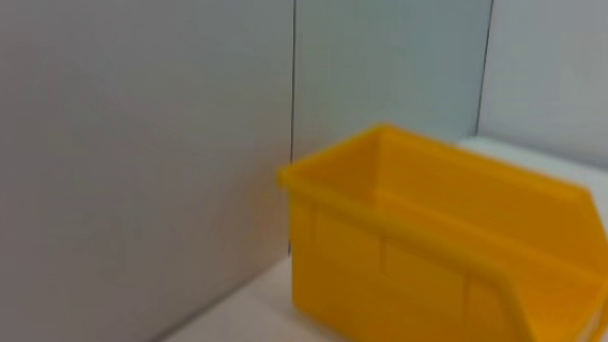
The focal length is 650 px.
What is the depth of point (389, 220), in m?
0.43
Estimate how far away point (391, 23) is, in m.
0.66
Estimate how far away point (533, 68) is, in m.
0.84
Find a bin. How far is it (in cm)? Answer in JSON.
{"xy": [425, 239], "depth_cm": 41.0}
